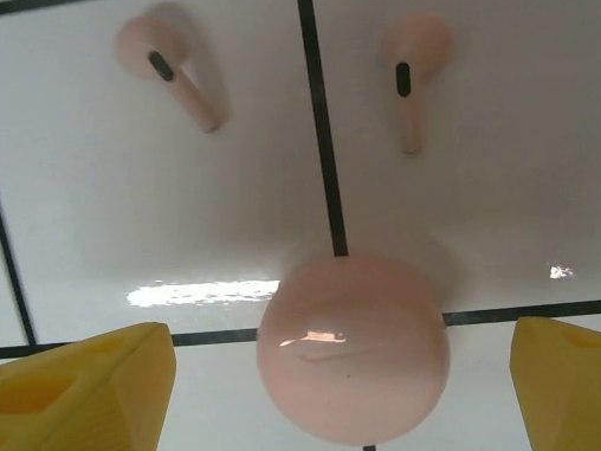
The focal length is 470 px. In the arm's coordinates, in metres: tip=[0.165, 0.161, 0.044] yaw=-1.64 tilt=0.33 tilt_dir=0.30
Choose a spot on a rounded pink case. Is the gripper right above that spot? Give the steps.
Rounded pink case: at (351, 362)
Where the gripper would land: (350, 299)
Offset right in the picture ~ 0.000 m
Offset up in the picture ~ -0.016 m
Picture right, in the arm's axes = (cos(yaw), sin(yaw)) = (cos(-1.64), sin(-1.64)) = (-0.069, -0.998)
Picture up, in the arm's axes = (-sin(yaw), cos(yaw)) = (0.998, -0.069)
Move = offset right * picture right + offset up * picture up = 0.000 * (-0.069, -0.998) + (-0.016) * (0.998, -0.069) = (-0.016, 0.001) m
Target = tip + move = (0.165, 0.161) + (-0.016, 0.001) = (0.149, 0.162) m
Length of the move = sqrt((-0.016)**2 + 0.001**2) = 0.016 m
Lined up (within 0.02 m)? 0.016 < 0.02, so yes
